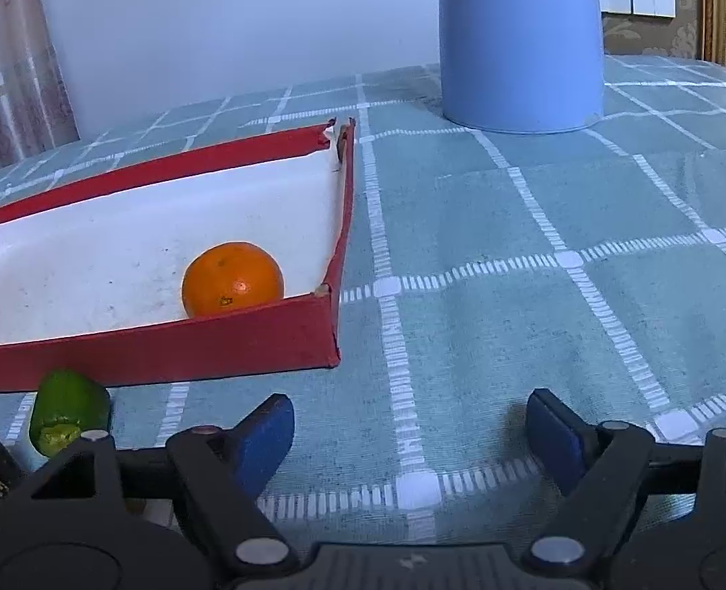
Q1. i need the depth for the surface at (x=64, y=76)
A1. around 1157 mm

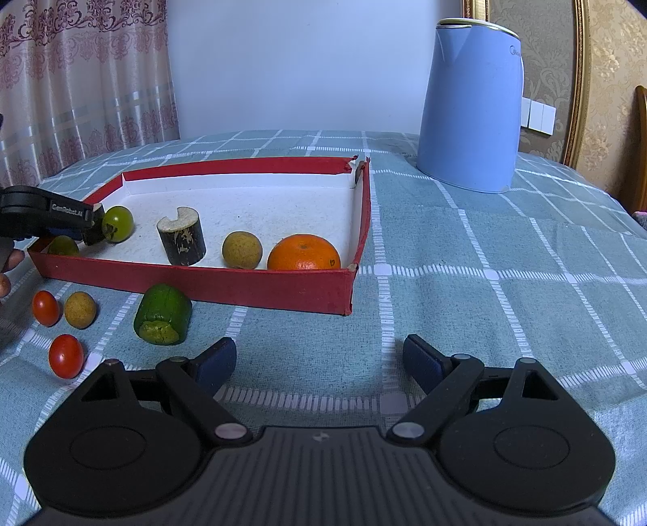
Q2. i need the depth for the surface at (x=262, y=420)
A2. around 127 mm

